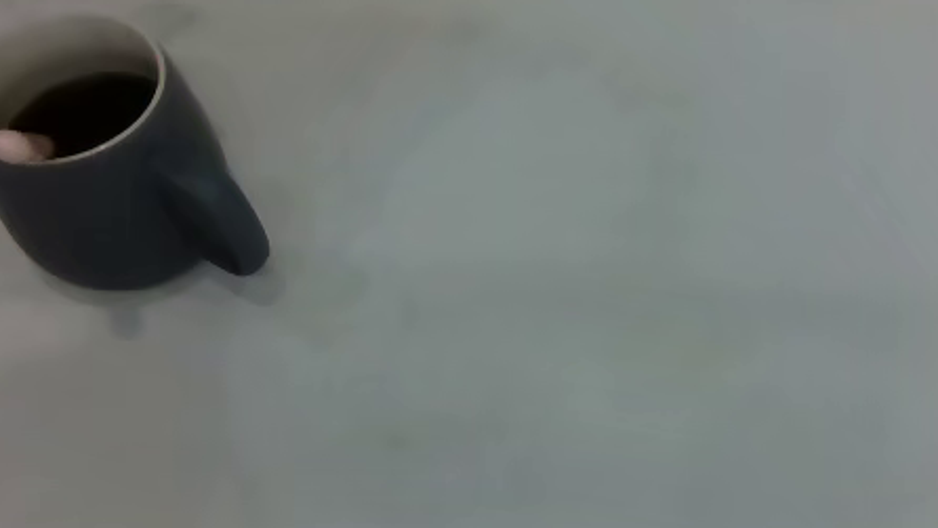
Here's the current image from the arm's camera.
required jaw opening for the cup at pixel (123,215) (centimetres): 9.0
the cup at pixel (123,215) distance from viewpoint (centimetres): 52.4
